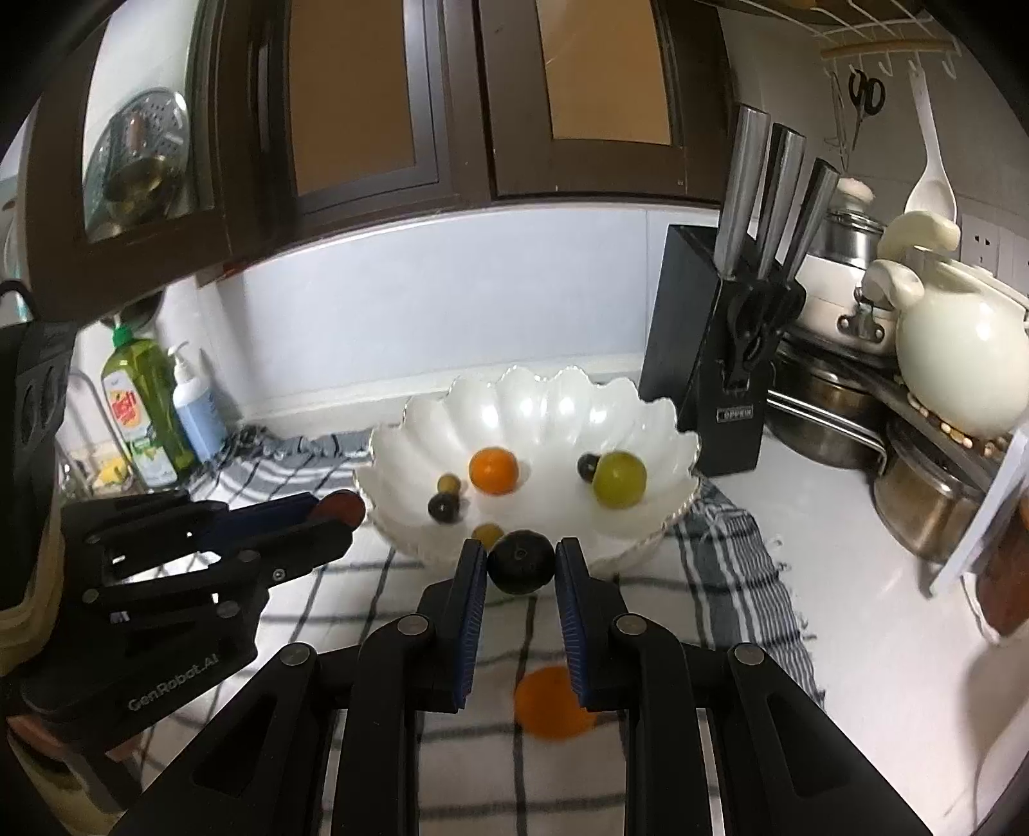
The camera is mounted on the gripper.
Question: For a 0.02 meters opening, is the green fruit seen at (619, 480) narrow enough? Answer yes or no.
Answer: No

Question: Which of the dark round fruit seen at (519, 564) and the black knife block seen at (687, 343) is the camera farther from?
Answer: black knife block

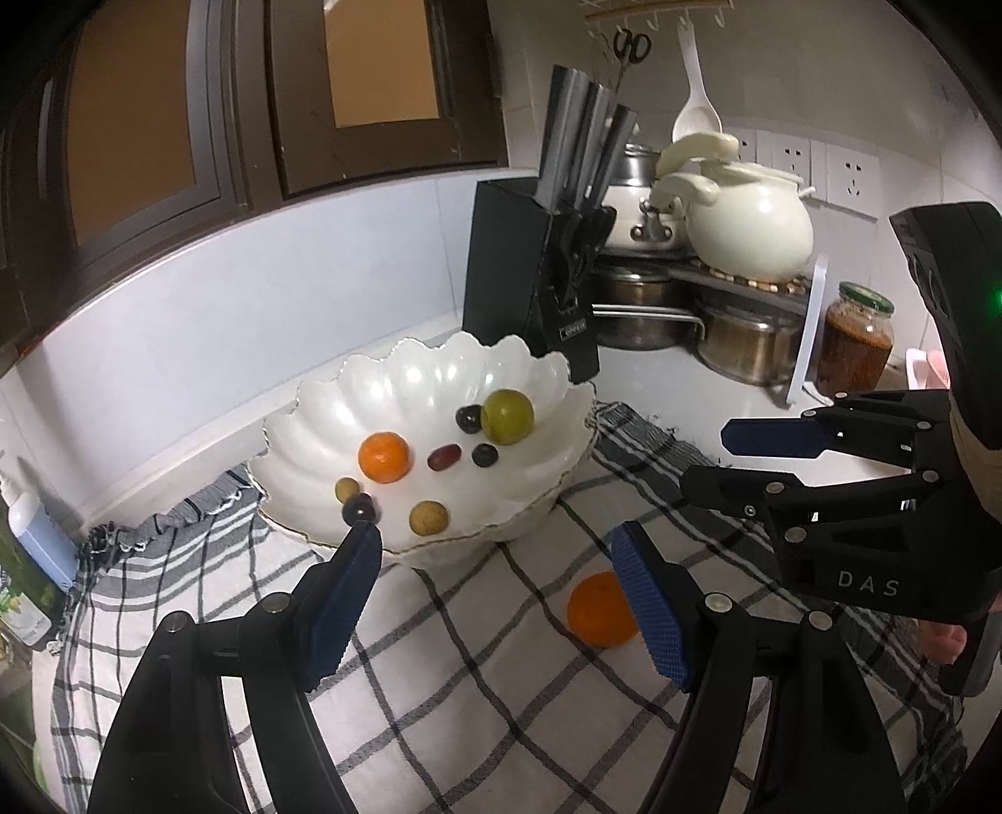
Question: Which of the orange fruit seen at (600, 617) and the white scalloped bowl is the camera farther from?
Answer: white scalloped bowl

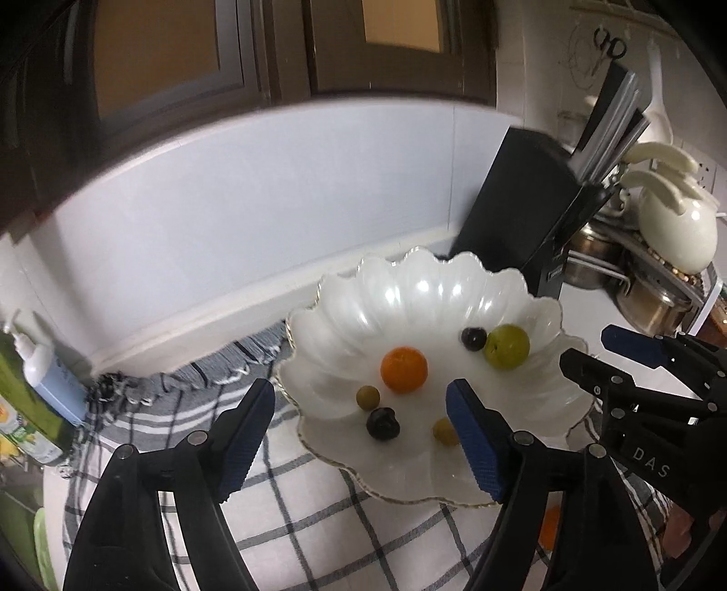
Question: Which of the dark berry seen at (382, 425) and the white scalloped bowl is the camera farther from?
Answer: white scalloped bowl

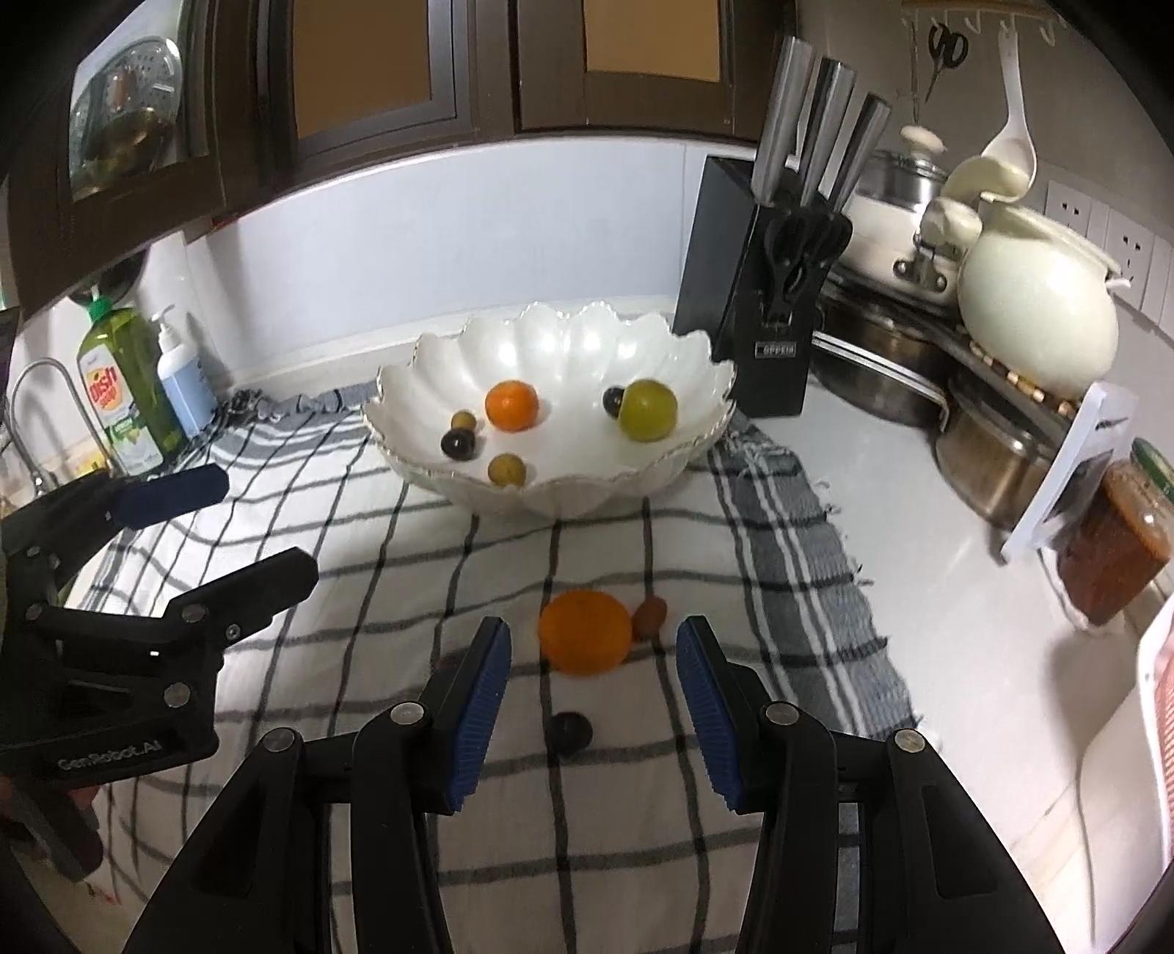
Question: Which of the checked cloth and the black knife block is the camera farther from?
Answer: black knife block

